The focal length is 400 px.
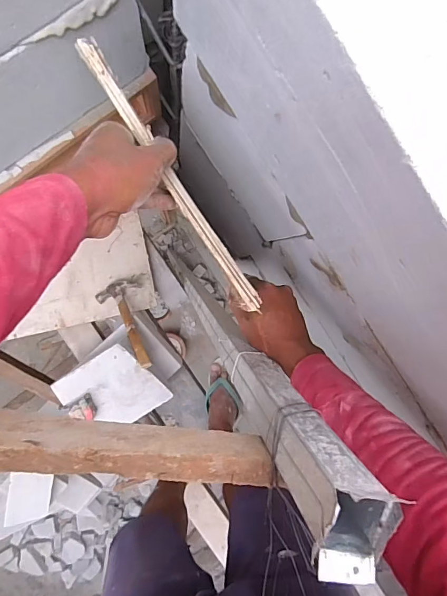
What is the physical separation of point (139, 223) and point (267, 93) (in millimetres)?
894

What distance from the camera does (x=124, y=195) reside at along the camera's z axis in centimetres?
30.8

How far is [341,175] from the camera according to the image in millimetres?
274

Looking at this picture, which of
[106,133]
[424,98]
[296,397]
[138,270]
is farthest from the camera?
[138,270]

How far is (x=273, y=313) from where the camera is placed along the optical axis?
1.585 feet

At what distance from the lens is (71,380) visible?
1.044 meters

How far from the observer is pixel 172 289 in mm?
1199

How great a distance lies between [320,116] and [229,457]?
0.795ft

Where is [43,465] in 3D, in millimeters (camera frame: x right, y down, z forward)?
(-113, 105, 248)

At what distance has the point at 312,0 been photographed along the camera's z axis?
191 millimetres

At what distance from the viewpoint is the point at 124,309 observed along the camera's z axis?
1.091m

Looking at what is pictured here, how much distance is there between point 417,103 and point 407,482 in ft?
0.936

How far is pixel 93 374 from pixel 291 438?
0.860 metres

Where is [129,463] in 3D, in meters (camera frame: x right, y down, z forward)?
(-0.063, 0.110, 0.265)

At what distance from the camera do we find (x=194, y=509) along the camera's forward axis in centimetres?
122.2

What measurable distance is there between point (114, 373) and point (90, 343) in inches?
7.75

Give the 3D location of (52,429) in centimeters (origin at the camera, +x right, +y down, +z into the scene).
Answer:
(-11.7, 9.0, 27.1)

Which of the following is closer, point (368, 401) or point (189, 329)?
point (368, 401)

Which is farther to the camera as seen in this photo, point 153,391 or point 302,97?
point 153,391

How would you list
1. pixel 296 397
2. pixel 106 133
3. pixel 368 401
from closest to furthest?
1. pixel 106 133
2. pixel 296 397
3. pixel 368 401

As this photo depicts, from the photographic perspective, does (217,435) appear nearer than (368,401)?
Yes

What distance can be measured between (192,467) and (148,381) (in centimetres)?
78.9

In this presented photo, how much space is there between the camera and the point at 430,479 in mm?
330
